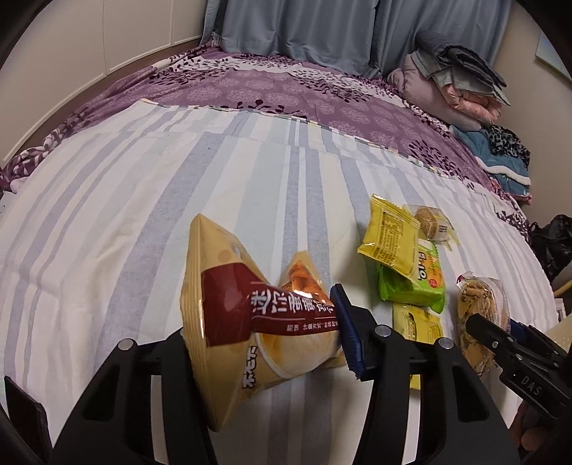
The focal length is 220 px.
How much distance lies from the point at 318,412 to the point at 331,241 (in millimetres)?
134

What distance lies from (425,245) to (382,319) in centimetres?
7.9

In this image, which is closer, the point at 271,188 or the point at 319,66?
the point at 271,188

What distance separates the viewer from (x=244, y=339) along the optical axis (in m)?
0.07

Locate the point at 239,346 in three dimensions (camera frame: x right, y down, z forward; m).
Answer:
(-0.014, 0.036, 0.064)

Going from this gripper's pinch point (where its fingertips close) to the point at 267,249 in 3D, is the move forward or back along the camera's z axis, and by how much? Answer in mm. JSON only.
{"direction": "forward", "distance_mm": 38}

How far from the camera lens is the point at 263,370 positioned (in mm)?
70

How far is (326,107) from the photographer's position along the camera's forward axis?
21.96 inches

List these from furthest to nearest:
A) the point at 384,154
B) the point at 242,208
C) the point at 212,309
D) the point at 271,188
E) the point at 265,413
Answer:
the point at 384,154 > the point at 271,188 > the point at 242,208 > the point at 265,413 > the point at 212,309

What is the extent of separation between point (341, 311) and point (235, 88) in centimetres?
67.1

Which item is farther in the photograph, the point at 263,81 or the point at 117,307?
the point at 263,81

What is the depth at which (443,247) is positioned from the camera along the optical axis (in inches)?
8.11

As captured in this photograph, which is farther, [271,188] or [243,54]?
[243,54]

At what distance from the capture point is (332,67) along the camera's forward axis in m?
0.94

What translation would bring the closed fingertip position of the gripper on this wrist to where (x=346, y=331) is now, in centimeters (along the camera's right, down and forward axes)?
(2.7, 0.7, -4.4)

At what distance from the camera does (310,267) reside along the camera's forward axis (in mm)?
138

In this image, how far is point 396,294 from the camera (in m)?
0.14

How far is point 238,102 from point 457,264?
1.879ft

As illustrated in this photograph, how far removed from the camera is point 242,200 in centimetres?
19.8

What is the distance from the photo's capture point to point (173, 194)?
0.19 meters

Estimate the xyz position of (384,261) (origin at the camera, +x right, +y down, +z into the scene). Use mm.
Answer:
(66, 18, 134)

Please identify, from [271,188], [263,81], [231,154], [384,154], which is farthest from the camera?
[263,81]

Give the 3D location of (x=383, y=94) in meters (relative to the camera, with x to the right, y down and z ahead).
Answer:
(0.499, -0.700, 0.852)

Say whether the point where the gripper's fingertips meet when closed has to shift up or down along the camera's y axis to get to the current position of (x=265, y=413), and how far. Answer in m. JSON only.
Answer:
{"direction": "down", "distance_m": 0.069}

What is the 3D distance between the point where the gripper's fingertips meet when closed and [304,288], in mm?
20

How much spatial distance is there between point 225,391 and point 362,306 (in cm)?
12.0

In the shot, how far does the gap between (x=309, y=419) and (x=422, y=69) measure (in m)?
1.40
